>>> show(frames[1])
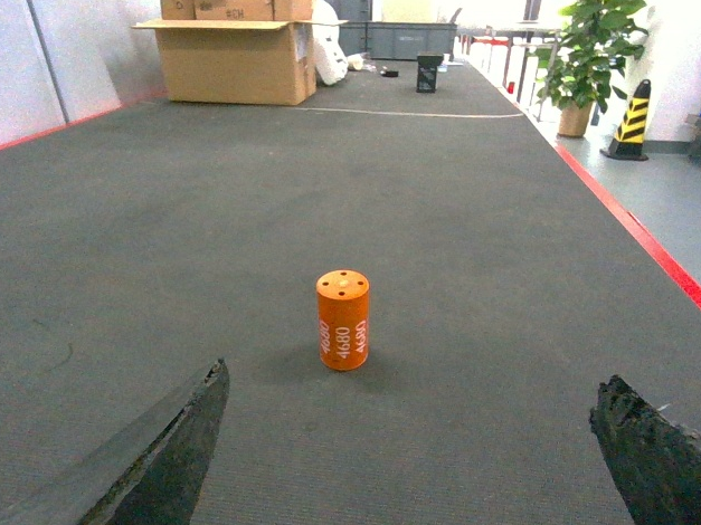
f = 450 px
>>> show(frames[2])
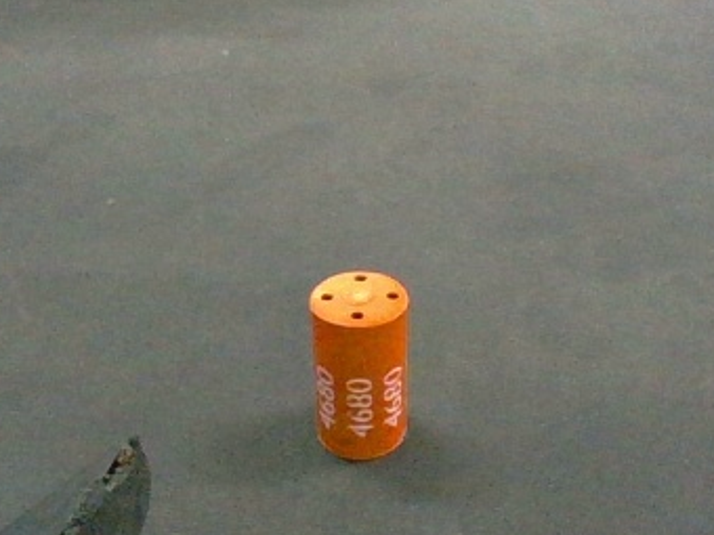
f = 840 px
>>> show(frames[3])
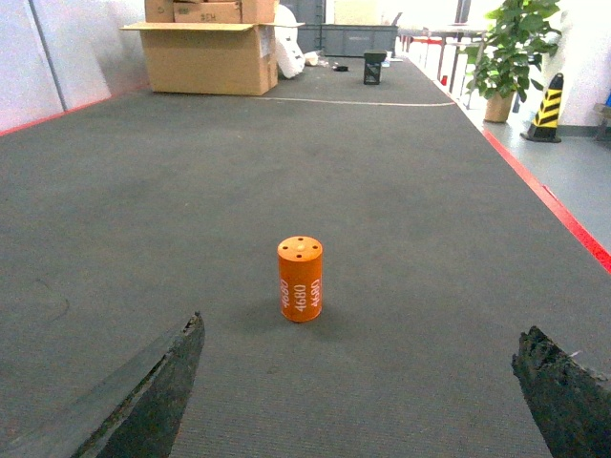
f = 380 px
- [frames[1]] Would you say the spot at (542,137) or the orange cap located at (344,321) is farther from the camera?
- The spot at (542,137).
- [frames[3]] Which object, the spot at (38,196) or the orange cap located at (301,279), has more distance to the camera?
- The spot at (38,196).
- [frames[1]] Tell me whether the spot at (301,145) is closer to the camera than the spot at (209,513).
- No.
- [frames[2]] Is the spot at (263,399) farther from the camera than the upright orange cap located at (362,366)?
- Yes.
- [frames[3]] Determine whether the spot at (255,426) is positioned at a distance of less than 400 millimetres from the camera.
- Yes.
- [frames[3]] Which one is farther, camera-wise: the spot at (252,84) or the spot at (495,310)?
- The spot at (252,84).
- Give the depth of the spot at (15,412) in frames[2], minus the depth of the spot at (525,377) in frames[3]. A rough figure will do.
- 341 millimetres.
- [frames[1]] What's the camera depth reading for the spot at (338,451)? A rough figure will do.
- 327 millimetres.
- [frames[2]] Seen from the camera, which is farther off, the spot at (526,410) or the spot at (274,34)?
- The spot at (274,34).
